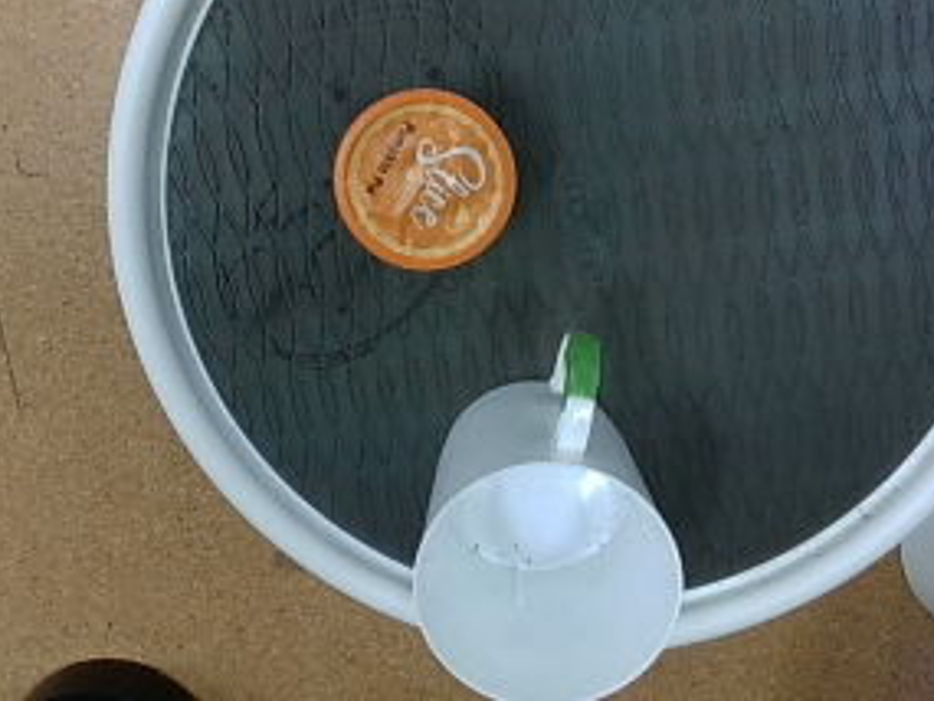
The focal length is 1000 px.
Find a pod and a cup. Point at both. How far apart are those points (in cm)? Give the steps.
Pod: at (424, 175), depth ≈ 28.0 cm
Cup: at (539, 587), depth ≈ 33.3 cm
Offset in the image plane ≈ 13.5 cm
Depth offset = 33.3 - 28.0 = 5.3 cm
Total distance = sqrt(offset in the image plane^2 + depth offset^2) = sqrt(13.5^2 + 5.3^2) = 14.5 cm
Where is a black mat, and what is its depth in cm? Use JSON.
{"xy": [719, 145], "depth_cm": 31.8}
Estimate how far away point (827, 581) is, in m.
0.35
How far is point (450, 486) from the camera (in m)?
0.28
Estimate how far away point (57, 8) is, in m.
0.48
